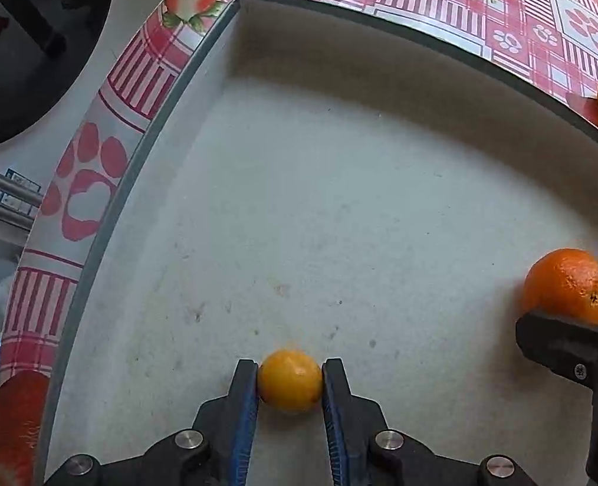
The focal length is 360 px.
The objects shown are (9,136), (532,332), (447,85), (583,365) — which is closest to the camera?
(583,365)

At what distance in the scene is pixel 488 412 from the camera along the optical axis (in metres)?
0.13

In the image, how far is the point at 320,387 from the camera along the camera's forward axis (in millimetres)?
116

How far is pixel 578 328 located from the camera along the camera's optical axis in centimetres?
9.8

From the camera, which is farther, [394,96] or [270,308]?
[394,96]

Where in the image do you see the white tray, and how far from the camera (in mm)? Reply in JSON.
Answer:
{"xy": [347, 204], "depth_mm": 149}

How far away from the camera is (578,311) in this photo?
10.7 cm

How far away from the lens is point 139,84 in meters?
0.14

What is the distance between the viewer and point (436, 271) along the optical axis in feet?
0.47

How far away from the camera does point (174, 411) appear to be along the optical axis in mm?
131

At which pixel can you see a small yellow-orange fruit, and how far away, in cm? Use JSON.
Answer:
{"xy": [291, 388], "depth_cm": 11.1}

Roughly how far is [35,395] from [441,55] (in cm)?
22.7

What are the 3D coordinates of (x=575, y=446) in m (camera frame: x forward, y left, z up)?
(0.122, -0.141, -0.097)

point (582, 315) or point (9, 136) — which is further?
point (9, 136)

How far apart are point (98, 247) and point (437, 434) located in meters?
0.16

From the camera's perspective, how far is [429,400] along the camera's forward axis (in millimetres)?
131

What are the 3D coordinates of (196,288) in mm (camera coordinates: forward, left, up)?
(142, 41, -18)

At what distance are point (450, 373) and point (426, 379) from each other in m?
0.01

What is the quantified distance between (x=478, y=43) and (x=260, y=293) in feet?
0.63
